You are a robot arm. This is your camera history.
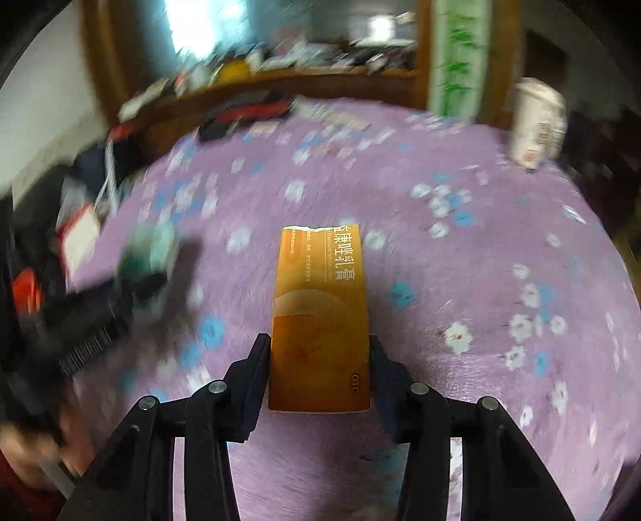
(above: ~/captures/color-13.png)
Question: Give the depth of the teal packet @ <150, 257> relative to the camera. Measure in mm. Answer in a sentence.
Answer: From where the picture was taken, the teal packet @ <150, 257> is about 160 millimeters away.

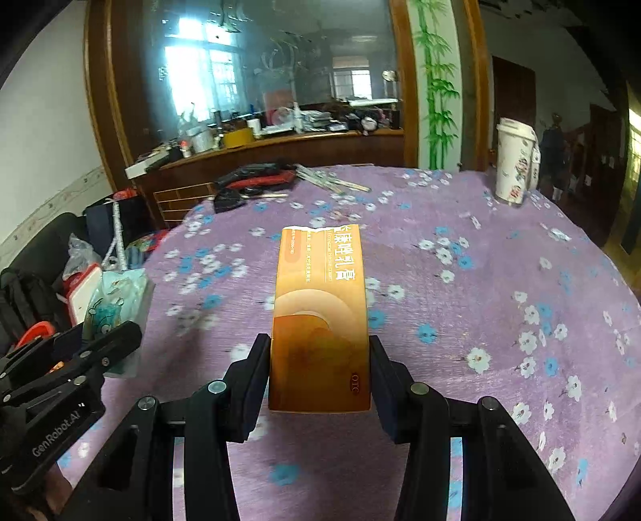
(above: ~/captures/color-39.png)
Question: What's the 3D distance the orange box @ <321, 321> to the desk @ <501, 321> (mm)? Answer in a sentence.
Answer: The segment joining the orange box @ <321, 321> and the desk @ <501, 321> has a length of 205 millimeters.

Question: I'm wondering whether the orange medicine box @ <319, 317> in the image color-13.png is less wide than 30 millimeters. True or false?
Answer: False

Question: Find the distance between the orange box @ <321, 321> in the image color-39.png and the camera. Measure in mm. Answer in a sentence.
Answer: The orange box @ <321, 321> in the image color-39.png has a depth from the camera of 113 millimeters.

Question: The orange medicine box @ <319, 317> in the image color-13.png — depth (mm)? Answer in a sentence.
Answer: Relative to the camera, the orange medicine box @ <319, 317> in the image color-13.png sits at a depth of 113 millimeters.

